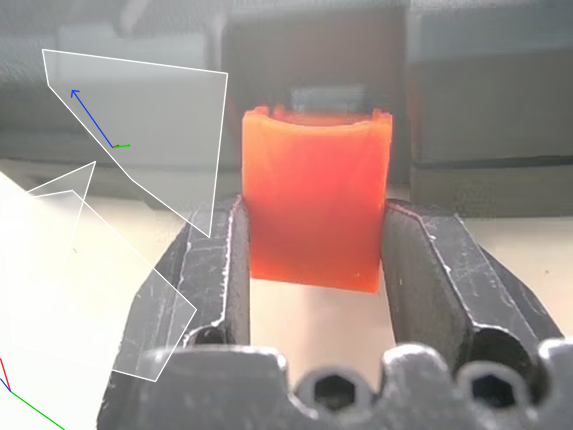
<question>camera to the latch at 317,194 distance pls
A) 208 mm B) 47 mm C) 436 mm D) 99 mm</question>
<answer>D)</answer>
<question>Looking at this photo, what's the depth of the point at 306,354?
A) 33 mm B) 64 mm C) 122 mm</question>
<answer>C)</answer>
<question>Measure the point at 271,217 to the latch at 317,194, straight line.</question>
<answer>10 mm</answer>
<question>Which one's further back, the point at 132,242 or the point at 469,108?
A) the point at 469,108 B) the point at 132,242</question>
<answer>B)</answer>
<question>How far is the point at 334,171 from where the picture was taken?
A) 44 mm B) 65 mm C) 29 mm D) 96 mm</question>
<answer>D)</answer>
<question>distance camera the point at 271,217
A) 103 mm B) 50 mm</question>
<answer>A)</answer>
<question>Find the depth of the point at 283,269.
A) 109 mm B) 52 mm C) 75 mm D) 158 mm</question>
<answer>A)</answer>
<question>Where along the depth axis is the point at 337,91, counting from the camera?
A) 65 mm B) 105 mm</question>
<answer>B)</answer>
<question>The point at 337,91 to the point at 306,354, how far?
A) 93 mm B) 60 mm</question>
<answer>B)</answer>
